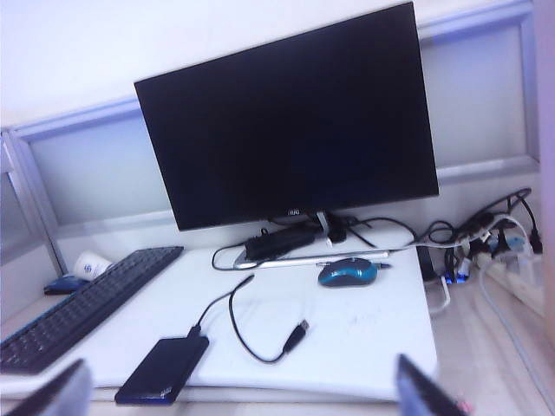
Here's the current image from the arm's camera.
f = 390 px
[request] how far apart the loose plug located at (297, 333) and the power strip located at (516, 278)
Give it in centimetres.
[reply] 35.0cm
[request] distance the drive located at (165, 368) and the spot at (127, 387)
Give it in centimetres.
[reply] 4.8cm
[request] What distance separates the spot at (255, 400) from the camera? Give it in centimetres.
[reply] 51.5cm
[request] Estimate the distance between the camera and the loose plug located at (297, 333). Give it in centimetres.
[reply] 52.8cm
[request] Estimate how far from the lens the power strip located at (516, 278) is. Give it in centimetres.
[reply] 60.3cm
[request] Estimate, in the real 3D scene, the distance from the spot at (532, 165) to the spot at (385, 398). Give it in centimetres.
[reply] 56.0cm
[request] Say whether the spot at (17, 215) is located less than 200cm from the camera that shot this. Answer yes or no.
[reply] yes
